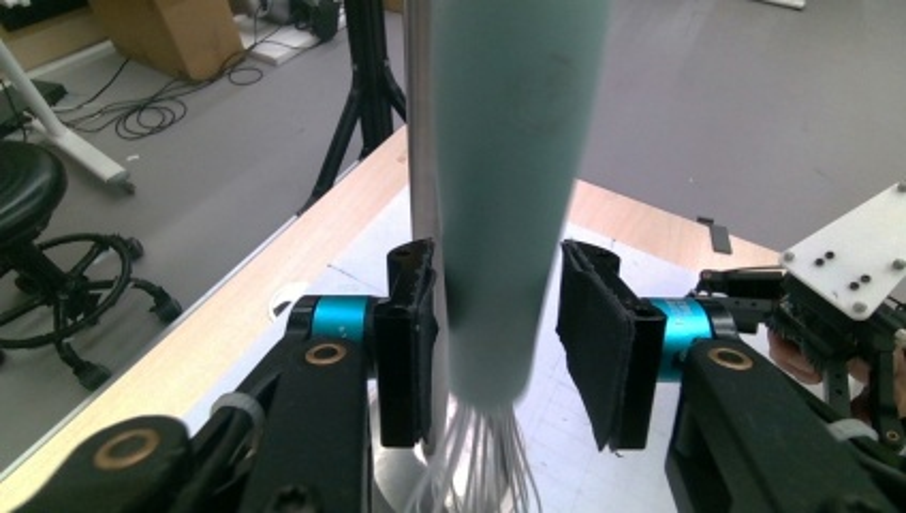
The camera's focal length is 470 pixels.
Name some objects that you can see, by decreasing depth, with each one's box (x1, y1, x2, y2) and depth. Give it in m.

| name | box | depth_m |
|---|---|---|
| cardboard box | [90, 0, 244, 81] | 1.741 |
| black cable | [64, 51, 263, 141] | 1.692 |
| black tripod | [299, 0, 406, 214] | 1.336 |
| black stool | [0, 141, 182, 389] | 1.030 |

